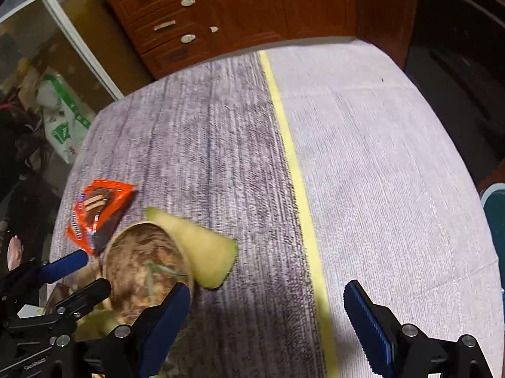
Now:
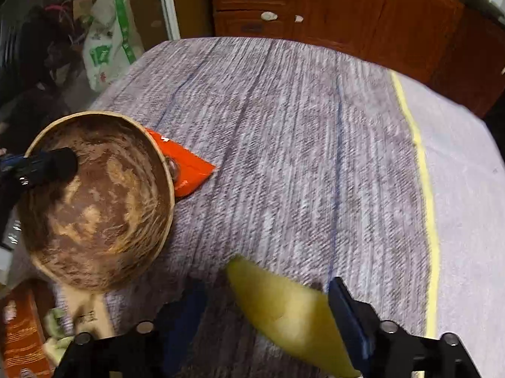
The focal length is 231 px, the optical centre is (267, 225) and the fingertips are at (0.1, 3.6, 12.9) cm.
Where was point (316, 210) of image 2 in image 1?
[195, 182]
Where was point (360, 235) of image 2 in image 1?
[226, 185]
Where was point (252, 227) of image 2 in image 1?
[163, 207]
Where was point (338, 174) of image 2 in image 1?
[209, 154]
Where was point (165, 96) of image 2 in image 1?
[108, 153]
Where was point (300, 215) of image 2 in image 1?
[186, 189]
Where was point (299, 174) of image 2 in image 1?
[183, 166]
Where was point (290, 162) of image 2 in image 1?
[178, 162]
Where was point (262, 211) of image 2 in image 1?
[166, 197]
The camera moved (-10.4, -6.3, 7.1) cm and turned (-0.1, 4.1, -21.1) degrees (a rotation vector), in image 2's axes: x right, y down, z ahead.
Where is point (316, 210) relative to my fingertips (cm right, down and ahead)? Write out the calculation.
Same point in image 1: (195, 182)
Lens distortion: small
Corrected for the turn = (195, 182) rotated by (0.1, -4.1, 21.1) degrees = (198, 154)
Disparity in x = 198 - 316 = -118 px
Pixels from centre = 198 - 267 = -69 px
Depth = (focal length × move right - pixels from centre × move ahead) / disparity = (231 × (-10.4) - (-69) × 7.1) / (-118) = (-2402.4 - (-489.9)) / (-118) = -1912.5 / (-118) = 16.2 cm
Right of the camera = (x - centre x) × depth / focal length = (316 - 267) × 16.2 / 231 = 3.4 cm
Down from the camera = (y - centre y) × depth / focal length = (210 - 225) × 16.2 / 231 = -1.1 cm
Offset = (right, down, depth) - fingertips = (3.4, -1.1, 16.2) - (0.1, 3.6, 12.9) = (3.3, -4.7, 3.3) cm
Would the fingertips close on that exact spot? no
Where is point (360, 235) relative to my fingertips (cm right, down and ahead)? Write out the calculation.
Same point in image 1: (226, 185)
Lens distortion: small
Corrected for the turn = (226, 185) rotated by (0.1, -4.1, 21.1) degrees = (227, 169)
Disparity in x = 227 - 360 = -133 px
Pixels from centre = 227 - 267 = -40 px
Depth = (focal length × move right - pixels from centre × move ahead) / disparity = (231 × (-10.4) - (-40) × 7.1) / (-133) = (-2402.4 - (-284)) / (-133) = -2118.4 / (-133) = 15.9 cm
Right of the camera ≈ 6.8 cm
Down from the camera ≈ 0.8 cm
Offset = (right, down, depth) - fingertips = (6.8, 0.8, 15.9) - (0.1, 3.6, 12.9) = (6.7, -2.8, 3.0) cm
Would the fingertips close on that exact spot? no
